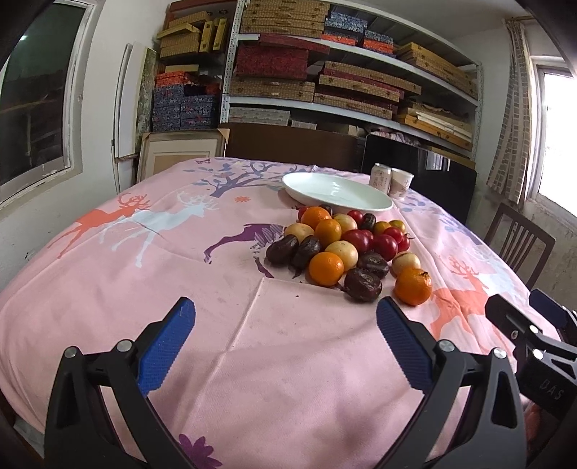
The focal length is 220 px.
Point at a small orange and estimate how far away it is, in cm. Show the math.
Pixel: (325, 267)
Edge pixels: (316, 283), (335, 254)
Span in pixels = √((335 - 316)² + (283 - 254)²) = 35 px
Real span ≈ 3.8 cm
Depth = focal length × real span / span in pixels = 220 × 3.8 / 35 = 23.9 cm
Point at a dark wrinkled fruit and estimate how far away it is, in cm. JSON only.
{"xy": [363, 285], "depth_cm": 21.4}
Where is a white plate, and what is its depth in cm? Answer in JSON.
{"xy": [343, 194], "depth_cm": 55.3}
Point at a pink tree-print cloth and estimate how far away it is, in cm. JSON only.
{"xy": [285, 373], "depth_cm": 13.4}
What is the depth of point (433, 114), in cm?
116.8
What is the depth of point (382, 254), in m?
0.285
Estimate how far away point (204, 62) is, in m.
1.285
